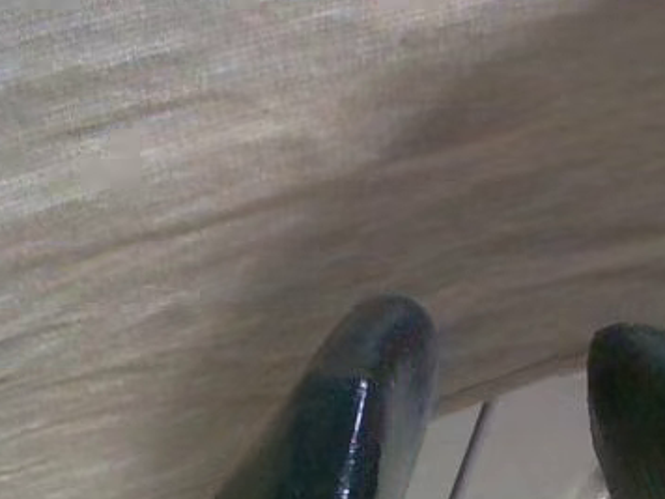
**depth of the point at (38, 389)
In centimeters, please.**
Around 19.0cm.

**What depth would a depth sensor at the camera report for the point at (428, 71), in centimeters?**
Around 16.6cm.

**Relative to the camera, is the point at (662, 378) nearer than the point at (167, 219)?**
Yes.

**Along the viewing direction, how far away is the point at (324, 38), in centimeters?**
Around 15.3cm.

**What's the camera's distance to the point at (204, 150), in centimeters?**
Around 16.0cm.

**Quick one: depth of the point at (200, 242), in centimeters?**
Around 17.5cm.

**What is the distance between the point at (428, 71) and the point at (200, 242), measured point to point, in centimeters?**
Around 6.2cm.

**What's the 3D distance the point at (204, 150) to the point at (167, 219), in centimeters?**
Around 1.8cm.

